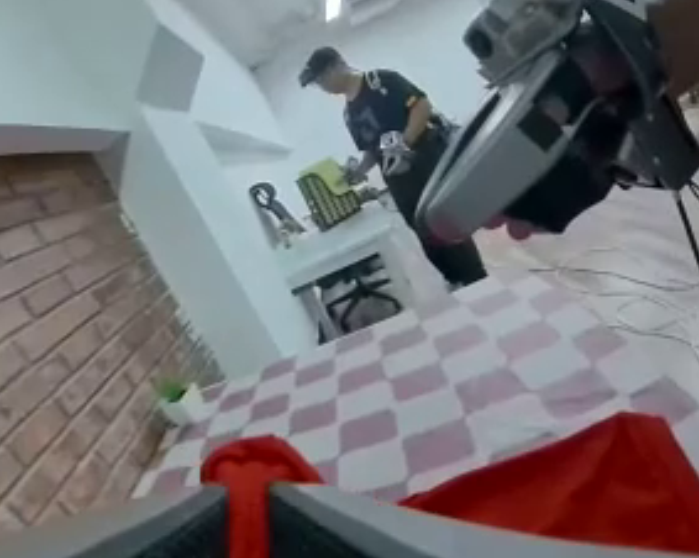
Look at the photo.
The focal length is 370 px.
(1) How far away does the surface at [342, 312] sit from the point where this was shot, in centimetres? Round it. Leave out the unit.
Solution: 282
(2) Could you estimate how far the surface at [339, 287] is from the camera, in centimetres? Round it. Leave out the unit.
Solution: 284
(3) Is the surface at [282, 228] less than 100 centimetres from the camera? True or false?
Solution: false
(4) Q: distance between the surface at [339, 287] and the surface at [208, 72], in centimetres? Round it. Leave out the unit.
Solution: 177
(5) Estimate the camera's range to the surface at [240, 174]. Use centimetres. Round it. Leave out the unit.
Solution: 242
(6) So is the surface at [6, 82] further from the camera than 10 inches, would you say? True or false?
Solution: true
